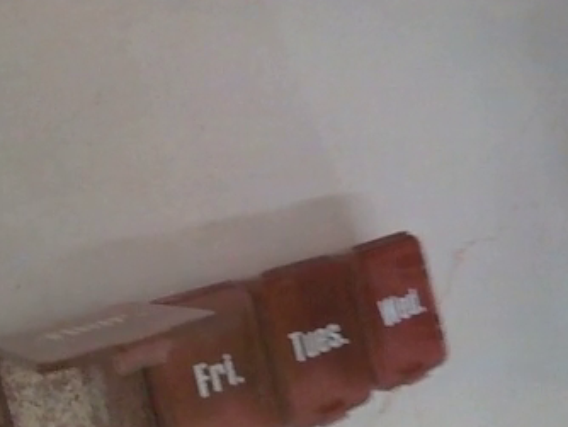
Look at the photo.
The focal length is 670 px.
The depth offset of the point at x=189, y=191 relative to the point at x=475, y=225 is -6.1 cm.
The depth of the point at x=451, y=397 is 21.7 cm.
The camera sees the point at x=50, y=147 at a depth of 15.8 cm.
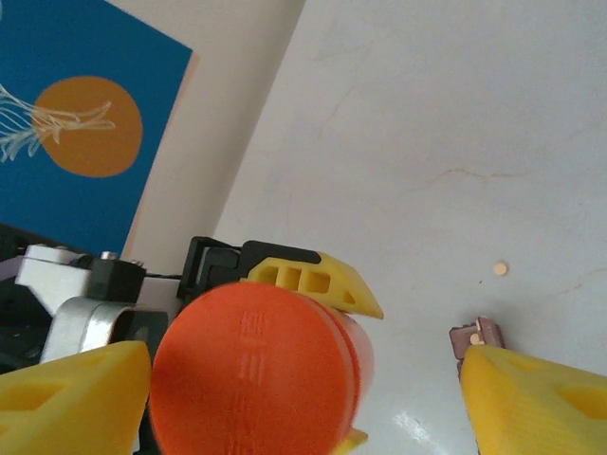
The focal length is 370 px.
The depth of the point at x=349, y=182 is 49.2 cm.
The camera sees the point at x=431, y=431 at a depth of 34.6 cm.
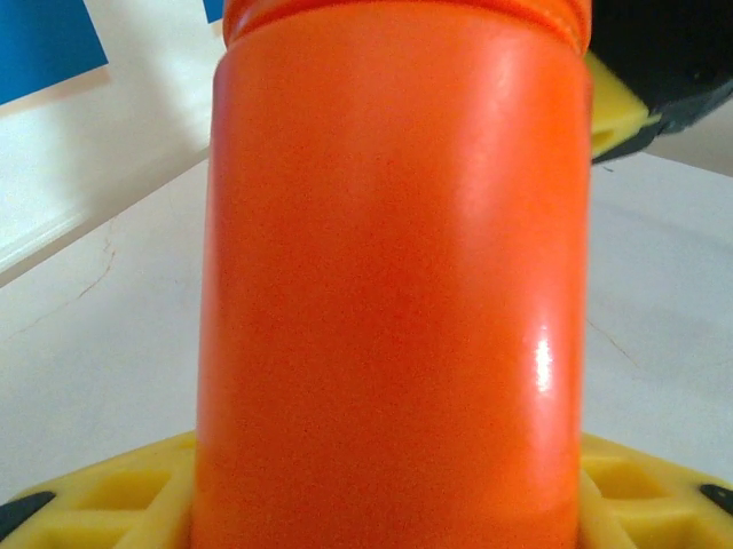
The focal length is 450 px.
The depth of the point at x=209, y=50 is 50.5 cm.
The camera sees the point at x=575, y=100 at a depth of 6.0 cm.
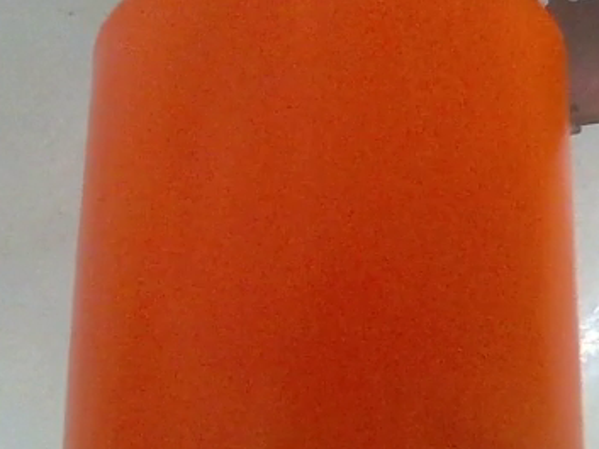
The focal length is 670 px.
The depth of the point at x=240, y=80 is 6.5 cm.
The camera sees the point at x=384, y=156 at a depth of 6.3 cm.
